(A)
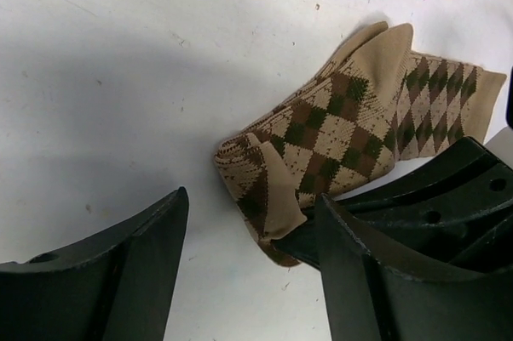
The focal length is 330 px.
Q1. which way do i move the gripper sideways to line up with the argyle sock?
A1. Right

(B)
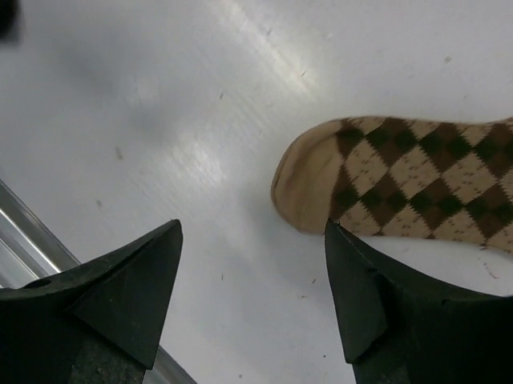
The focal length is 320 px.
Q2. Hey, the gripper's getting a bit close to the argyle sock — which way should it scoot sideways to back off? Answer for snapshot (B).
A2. Left

